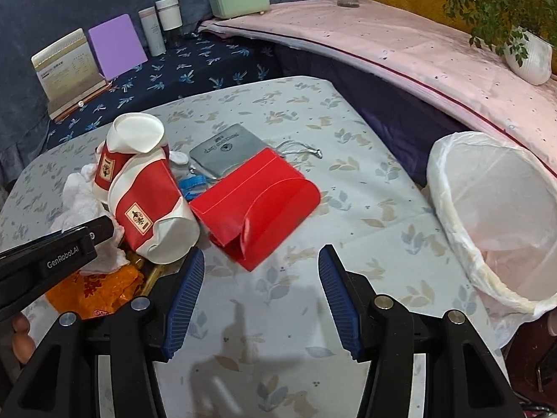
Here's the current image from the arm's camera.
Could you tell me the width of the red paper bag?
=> It's about 91 mm across.
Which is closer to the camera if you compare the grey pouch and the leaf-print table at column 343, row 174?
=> The leaf-print table is closer to the camera.
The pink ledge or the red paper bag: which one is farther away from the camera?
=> I think the pink ledge.
